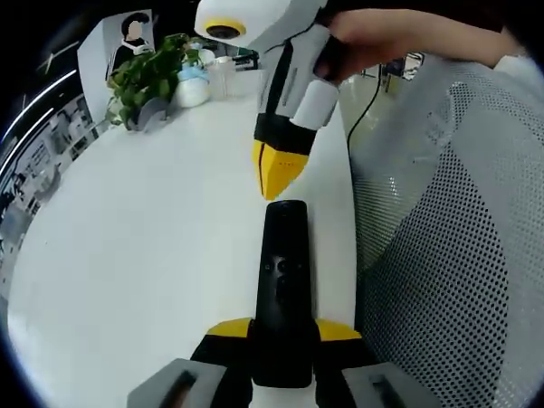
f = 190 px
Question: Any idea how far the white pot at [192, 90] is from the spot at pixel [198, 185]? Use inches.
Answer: Estimated: 17.3 in.

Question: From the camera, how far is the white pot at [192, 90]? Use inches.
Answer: 18.8 in, roughly.

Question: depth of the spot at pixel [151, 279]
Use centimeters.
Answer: Depth: 14.8 cm.

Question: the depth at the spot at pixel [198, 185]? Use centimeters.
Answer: Around 23.2 cm.

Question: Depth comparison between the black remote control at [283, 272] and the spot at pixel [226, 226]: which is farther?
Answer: The spot at pixel [226, 226] is deeper.

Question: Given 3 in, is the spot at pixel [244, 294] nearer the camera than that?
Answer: no

